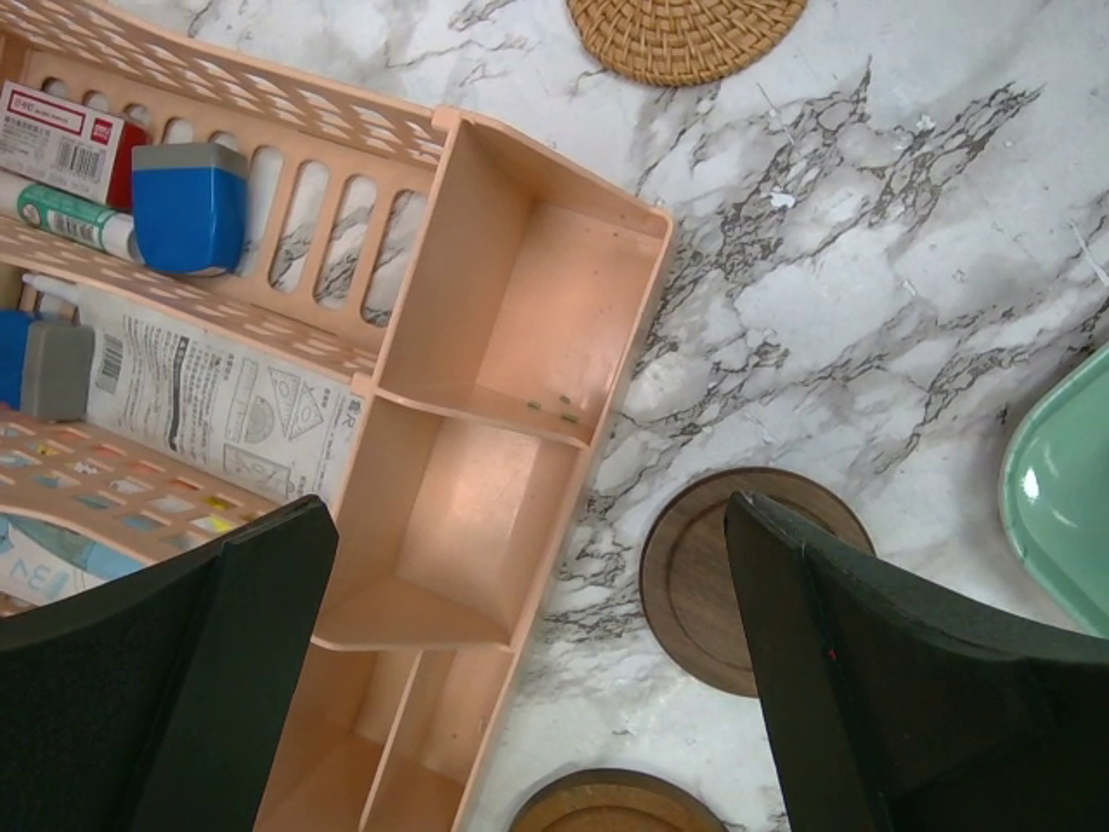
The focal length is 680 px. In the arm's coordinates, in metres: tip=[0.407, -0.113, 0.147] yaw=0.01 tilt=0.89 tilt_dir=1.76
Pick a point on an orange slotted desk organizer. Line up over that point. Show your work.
Orange slotted desk organizer: pixel (532, 278)
Where the gripper would land: (599, 473)
Error right in the image ≈ -0.029 m
Error up in the image ≈ 0.077 m
Image right, in the arm's axes = (cos(yaw), sin(yaw)) = (cos(0.01), sin(0.01)) = (1.000, 0.010)
Image up, in the arm's axes = (-sin(yaw), cos(yaw)) = (-0.010, 1.000)
Move = error right × image right + error up × image up = -0.029 × (1.000, 0.010) + 0.077 × (-0.010, 1.000) = (-0.030, 0.077) m
Target = tip + move = (0.407, -0.113) + (-0.030, 0.077) = (0.377, -0.036) m
Length of the move = √((-0.030)² + 0.077²) = 0.083 m
Lined up to begin with (within 0.02 m)? 0.083 ≥ 0.02, so no
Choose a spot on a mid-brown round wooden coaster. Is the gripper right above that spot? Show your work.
Mid-brown round wooden coaster: pixel (602, 798)
Where the gripper would land: (599, 473)
Error right in the image ≈ -0.002 m
Error up in the image ≈ -0.134 m
Image right, in the arm's axes = (cos(yaw), sin(yaw)) = (cos(0.01), sin(0.01)) = (1.000, 0.010)
Image up, in the arm's axes = (-sin(yaw), cos(yaw)) = (-0.010, 1.000)
Move = error right × image right + error up × image up = -0.002 × (1.000, 0.010) + (-0.134) × (-0.010, 1.000) = (-0.001, -0.134) m
Target = tip + move = (0.407, -0.113) + (-0.001, -0.134) = (0.406, -0.247) m
Length of the move = √((-0.001)² + (-0.134)²) = 0.134 m
Lined up (within 0.02 m)? 0.134 ≥ 0.02, so no
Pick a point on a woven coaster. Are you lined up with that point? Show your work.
Woven coaster: pixel (655, 42)
Where the gripper would land: (599, 473)
Error right in the image ≈ 0.021 m
Error up in the image ≈ 0.164 m
Image right, in the arm's axes = (cos(yaw), sin(yaw)) = (cos(0.01), sin(0.01)) = (1.000, 0.010)
Image up, in the arm's axes = (-sin(yaw), cos(yaw)) = (-0.010, 1.000)
Move = error right × image right + error up × image up = 0.021 × (1.000, 0.010) + 0.164 × (-0.010, 1.000) = (0.019, 0.164) m
Target = tip + move = (0.407, -0.113) + (0.019, 0.164) = (0.426, 0.051) m
Length of the move = √(0.019² + 0.164²) = 0.165 m
Lined up (within 0.02 m)? 0.165 ≥ 0.02, so no
